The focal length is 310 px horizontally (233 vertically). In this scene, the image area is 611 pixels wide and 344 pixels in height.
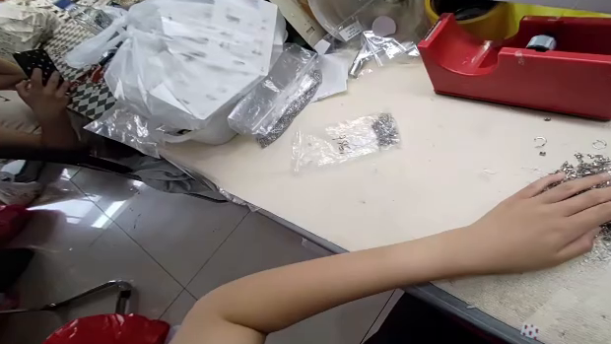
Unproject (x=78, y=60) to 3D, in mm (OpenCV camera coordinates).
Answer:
(-257, -179, 460)

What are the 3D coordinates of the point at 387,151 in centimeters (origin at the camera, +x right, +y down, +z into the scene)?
(10.0, -3.4, 37.6)

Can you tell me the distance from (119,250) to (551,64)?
227.4 cm

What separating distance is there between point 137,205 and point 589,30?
2303mm

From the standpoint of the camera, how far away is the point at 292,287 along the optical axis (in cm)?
27.7

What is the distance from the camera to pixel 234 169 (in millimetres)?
519

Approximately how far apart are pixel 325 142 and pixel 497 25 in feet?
0.97

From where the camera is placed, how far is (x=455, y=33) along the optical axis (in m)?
0.30

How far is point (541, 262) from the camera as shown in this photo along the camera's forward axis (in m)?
0.21

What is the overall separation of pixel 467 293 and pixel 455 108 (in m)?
0.27

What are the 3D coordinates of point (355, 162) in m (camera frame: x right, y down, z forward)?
(0.064, -0.016, 0.396)

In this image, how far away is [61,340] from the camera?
60.67 inches

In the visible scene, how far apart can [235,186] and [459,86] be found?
35.8cm

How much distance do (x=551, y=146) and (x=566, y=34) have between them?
14.1cm

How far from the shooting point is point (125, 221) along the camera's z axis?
217.3 centimetres

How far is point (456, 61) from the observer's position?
30.2 cm

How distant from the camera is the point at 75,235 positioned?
97.19 inches

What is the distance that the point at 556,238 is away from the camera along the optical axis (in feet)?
0.68
